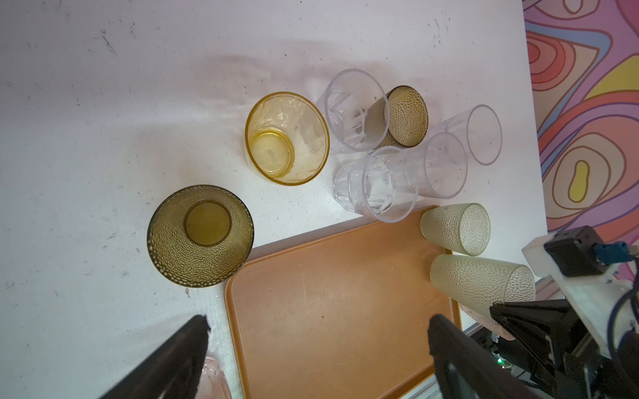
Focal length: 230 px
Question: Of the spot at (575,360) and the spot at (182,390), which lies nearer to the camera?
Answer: The spot at (182,390) sits closer.

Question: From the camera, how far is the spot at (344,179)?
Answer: The camera is 31 cm from the spot at (344,179).

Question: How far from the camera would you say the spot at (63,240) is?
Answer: Depth: 22 cm.

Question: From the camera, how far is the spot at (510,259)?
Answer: I'd estimate 52 cm.

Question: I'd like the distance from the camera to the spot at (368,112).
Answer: Somewhere near 30 cm.

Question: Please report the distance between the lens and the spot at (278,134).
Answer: Approximately 30 cm.

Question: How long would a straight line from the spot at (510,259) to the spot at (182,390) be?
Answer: I get 65 cm.

